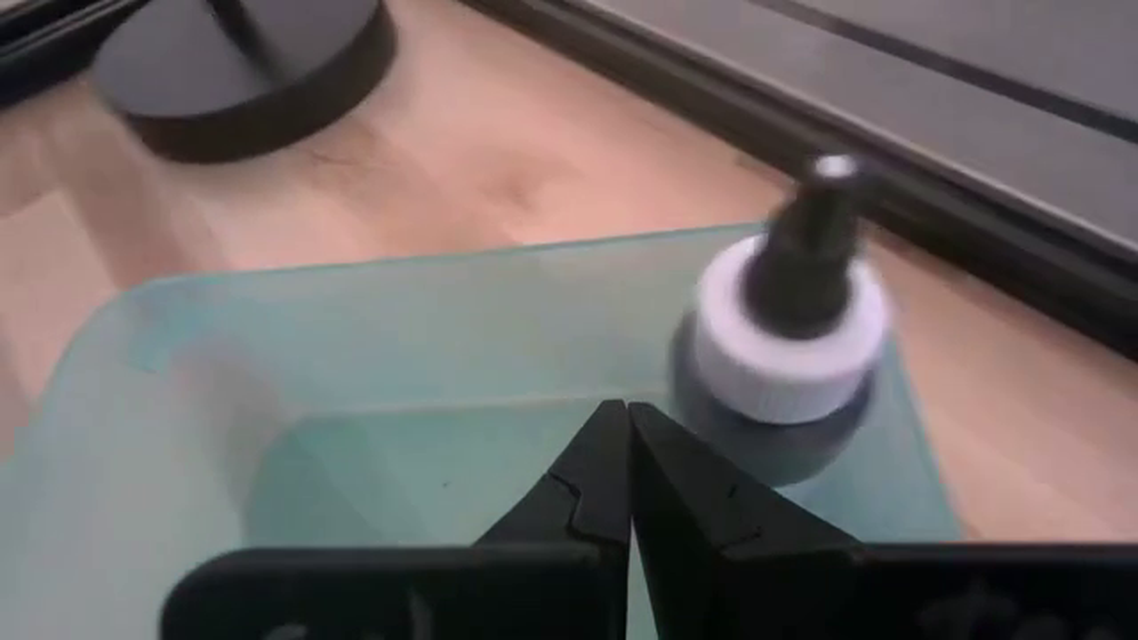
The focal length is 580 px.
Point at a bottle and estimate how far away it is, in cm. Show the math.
Position in the image: (785, 329)
Edges: (704, 274), (880, 351)
Size in the image = sqrt((880 - 704)^2 + (351 - 274)^2) = 192 px
Physical size ≈ 2.8 cm
Depth = focal length * physical size / size in the image = 580 * 2.8 / 192 = 8.5 cm
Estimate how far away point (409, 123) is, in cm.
27.8
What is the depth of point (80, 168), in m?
0.294
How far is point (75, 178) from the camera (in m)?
0.290
